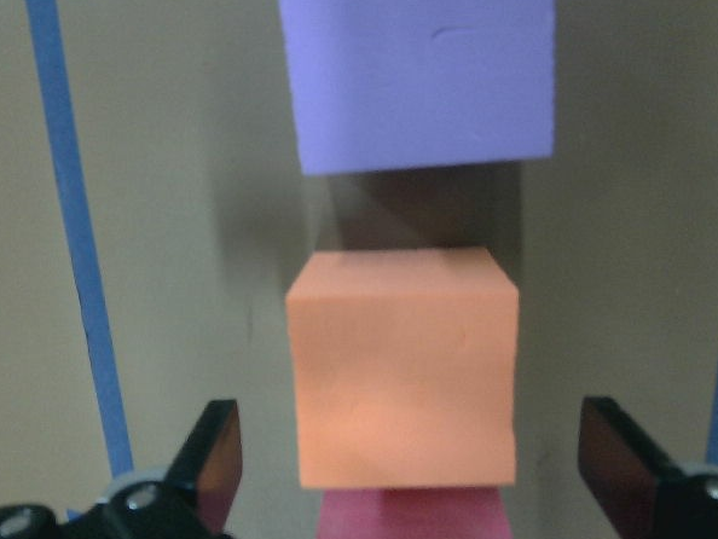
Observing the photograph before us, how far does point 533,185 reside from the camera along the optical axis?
0.193 metres

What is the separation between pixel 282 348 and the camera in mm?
212

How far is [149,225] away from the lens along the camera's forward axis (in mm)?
203

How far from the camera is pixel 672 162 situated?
189 mm

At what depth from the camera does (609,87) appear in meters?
0.183

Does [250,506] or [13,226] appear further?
[250,506]

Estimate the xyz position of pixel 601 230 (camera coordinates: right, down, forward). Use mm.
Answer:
(84, -14, 196)

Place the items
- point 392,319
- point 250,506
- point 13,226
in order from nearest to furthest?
point 392,319 → point 13,226 → point 250,506

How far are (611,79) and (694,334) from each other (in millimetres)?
97

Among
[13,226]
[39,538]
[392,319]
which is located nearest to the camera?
[39,538]

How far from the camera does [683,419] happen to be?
213 mm

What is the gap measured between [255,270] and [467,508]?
109mm

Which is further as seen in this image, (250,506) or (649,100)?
(250,506)

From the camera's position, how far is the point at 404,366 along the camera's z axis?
0.149 metres

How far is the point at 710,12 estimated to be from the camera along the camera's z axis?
17.6cm

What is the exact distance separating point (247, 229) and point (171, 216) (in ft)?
0.089

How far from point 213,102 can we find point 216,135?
1.1 centimetres

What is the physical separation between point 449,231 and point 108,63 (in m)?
0.127

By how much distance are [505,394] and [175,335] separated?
4.92 inches

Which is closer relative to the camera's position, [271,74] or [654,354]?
[271,74]

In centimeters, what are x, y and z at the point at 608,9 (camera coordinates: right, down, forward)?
(7.9, -8.2, 17.8)

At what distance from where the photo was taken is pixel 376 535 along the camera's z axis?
0.175 m

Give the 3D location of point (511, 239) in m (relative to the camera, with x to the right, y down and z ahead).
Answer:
(0.054, -0.010, 0.198)
